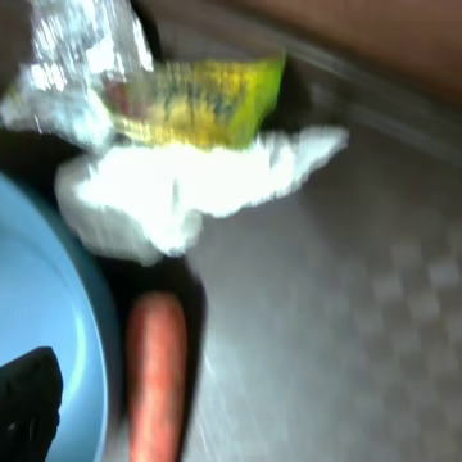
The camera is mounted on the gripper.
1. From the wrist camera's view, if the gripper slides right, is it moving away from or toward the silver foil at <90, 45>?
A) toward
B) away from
B
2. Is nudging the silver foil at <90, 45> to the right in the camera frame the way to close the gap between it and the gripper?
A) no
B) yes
B
